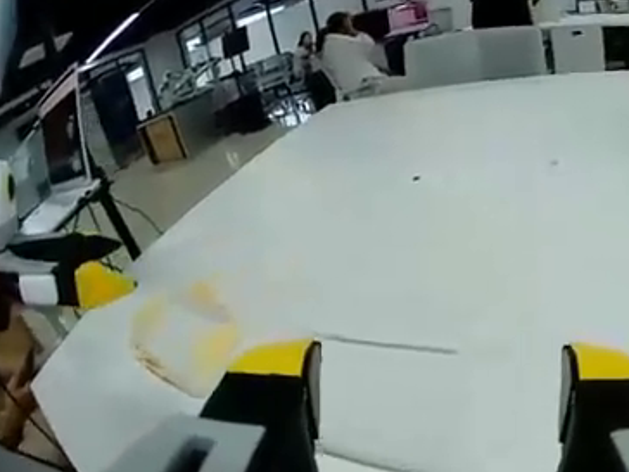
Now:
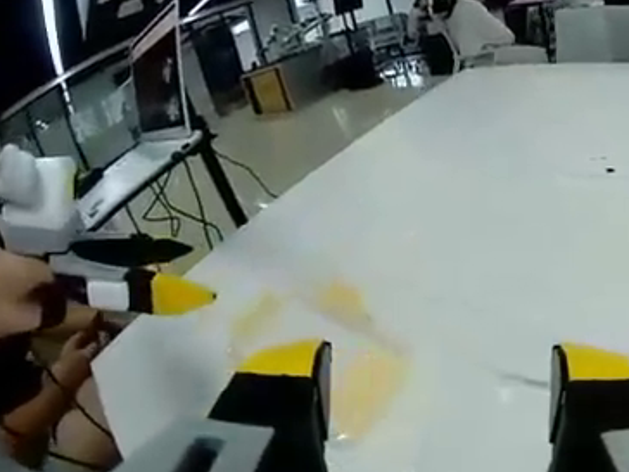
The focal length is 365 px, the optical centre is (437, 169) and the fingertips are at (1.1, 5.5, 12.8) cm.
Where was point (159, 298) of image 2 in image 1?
[83, 288]
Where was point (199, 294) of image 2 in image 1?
[119, 283]
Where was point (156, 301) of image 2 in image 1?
[80, 292]
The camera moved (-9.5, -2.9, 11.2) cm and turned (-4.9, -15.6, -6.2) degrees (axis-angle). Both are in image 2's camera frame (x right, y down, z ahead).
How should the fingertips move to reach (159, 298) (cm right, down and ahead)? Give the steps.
Match in image 1: (83, 288)
Lens distortion: large, but it mostly cancels out here
Without the rotation = (83, 288) rotated by (4.9, 15.6, 6.2) degrees = (236, 210)
Disparity in y = 210 − 298 = -88 px
Pixels from centre = 210 − 169 = 41 px
Depth = (focal length × move down − pixels from centre × move ahead) ÷ disparity = (365 × (-2.9) − 41 × 11.2) ÷ (-88) = (-1058.5 − 459.2) ÷ (-88) = -1517.7 ÷ (-88) = 17.2 cm
Right of the camera ≈ -17.7 cm
Down from the camera ≈ 8.2 cm
From the fingertips = (right, down, depth) − fingertips = (-17.7, 8.2, 17.2) − (1.1, 5.5, 12.8) = (-18.8, 2.7, 4.4) cm
Between the fingers? no
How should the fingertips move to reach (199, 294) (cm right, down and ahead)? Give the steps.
Match in image 1: (119, 283)
Lens distortion: too large to triangulate
Depth ≈ 20.4 cm
Right of the camera ≈ -16.6 cm
Down from the camera ≈ 8.7 cm
From the fingertips = (right, down, depth) − fingertips = (-16.6, 8.7, 20.4) − (1.1, 5.5, 12.8) = (-17.7, 3.2, 7.6) cm
Between the fingers? no
